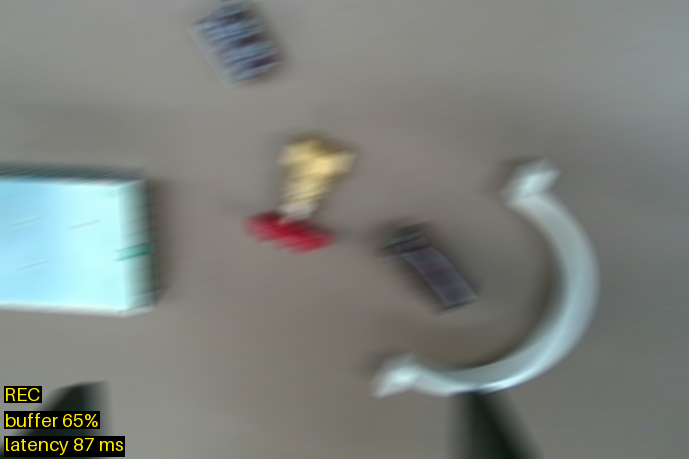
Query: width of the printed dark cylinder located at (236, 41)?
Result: 2.9 cm
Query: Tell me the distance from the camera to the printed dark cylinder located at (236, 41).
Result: 38.9 cm
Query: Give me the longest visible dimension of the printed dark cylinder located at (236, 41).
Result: 4.9 cm
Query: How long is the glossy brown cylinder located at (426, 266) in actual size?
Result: 6.6 cm
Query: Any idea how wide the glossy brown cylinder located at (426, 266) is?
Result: 2.8 cm
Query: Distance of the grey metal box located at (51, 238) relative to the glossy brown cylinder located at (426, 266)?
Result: 26.1 cm
